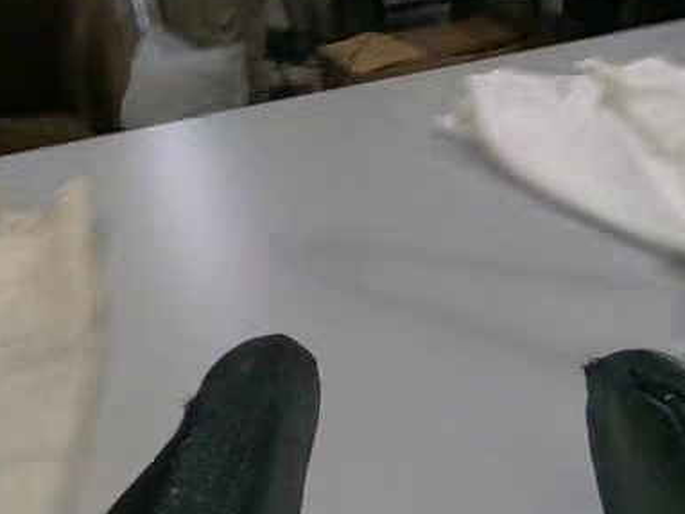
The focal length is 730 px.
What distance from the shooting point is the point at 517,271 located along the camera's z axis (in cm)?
39.6

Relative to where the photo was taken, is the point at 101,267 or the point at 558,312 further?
the point at 101,267

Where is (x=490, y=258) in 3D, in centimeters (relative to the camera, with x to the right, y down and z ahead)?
(8.4, 0.2, 41.2)

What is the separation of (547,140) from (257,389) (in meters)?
0.483

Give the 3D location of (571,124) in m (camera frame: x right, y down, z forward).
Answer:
(0.173, -0.099, 0.552)

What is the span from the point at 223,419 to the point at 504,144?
477 mm

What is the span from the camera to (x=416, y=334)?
35.2cm

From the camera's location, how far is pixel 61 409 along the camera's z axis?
32.7 centimetres

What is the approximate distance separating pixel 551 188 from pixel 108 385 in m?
0.289

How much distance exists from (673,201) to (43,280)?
368mm

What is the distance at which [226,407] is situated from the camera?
7.6 centimetres

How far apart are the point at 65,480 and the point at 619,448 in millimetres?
262

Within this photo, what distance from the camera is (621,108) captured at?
21.79 inches

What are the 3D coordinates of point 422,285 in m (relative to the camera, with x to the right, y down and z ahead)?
(0.043, 0.016, 0.393)

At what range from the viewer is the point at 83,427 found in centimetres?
32.3

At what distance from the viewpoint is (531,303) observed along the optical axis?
36.4 cm

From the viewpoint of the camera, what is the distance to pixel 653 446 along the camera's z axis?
7.4cm

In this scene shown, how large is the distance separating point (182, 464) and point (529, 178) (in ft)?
1.456

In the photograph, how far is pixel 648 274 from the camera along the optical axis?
37.6 centimetres

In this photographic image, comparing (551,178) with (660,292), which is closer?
(660,292)

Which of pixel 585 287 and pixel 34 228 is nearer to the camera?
pixel 585 287
